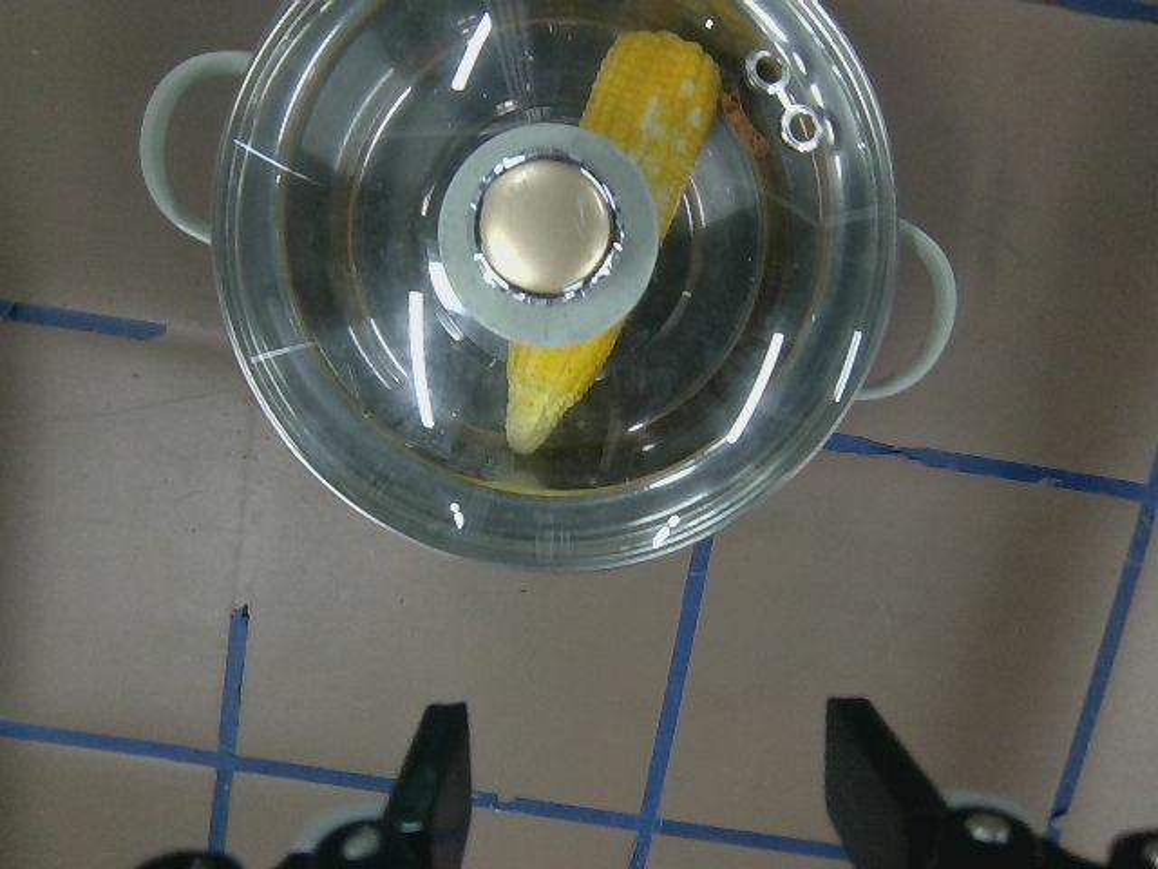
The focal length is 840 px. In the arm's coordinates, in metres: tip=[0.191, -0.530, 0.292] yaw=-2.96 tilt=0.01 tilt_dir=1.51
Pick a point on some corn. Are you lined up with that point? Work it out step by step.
Corn: pixel (654, 100)
Going straight down, the gripper lands at: (617, 543)
Error right in the picture ~ 0.017 m
Error up in the picture ~ 0.171 m
Picture right, in the arm's axes = (cos(yaw), sin(yaw)) = (cos(-2.96), sin(-2.96)) = (-0.984, -0.181)
Picture up, in the arm's axes = (-sin(yaw), cos(yaw)) = (0.181, -0.984)
Move = error right * picture right + error up * picture up = 0.017 * (-0.984, -0.181) + 0.171 * (0.181, -0.984) = (0.014, -0.171) m
New position = tip + move = (0.191, -0.530) + (0.014, -0.171) = (0.205, -0.701) m
Length of the move = sqrt(0.014**2 + (-0.171)**2) = 0.172 m
Lined up (within 0.02 m)? 0.172 >= 0.02, so no
